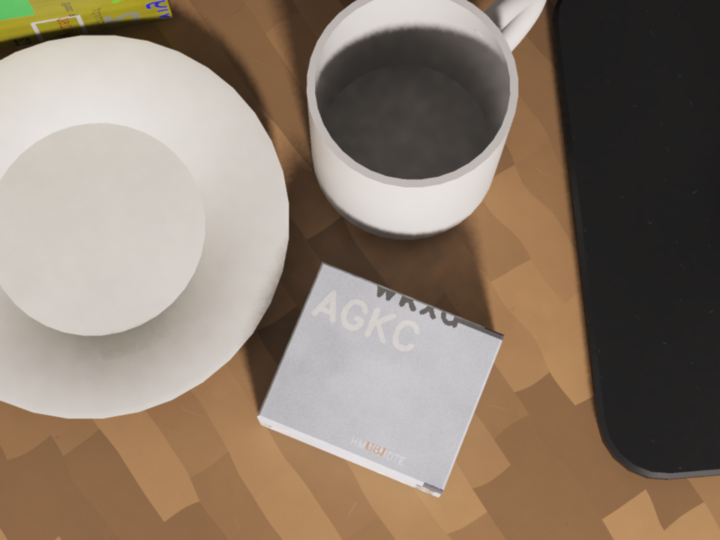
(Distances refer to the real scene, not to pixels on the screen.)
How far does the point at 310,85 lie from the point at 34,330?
159mm

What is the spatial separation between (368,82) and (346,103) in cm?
1.3

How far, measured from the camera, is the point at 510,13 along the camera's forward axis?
60.2cm

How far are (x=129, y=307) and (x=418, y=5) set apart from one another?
171 millimetres

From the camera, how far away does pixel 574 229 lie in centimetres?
65.7

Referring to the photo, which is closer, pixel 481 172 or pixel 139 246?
pixel 481 172

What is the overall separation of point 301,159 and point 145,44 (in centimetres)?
8.1

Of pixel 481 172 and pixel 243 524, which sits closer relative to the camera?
pixel 481 172

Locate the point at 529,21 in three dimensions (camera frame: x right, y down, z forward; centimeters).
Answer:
(6.9, -10.1, 64.0)

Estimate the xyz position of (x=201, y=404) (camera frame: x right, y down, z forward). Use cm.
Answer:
(-6.5, 5.5, 64.4)

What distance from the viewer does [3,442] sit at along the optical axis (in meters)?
0.640

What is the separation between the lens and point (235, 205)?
0.650m

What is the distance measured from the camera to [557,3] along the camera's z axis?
2.204 feet

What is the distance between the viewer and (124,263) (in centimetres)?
65.2

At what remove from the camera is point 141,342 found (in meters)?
0.641

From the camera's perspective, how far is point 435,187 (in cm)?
58.0
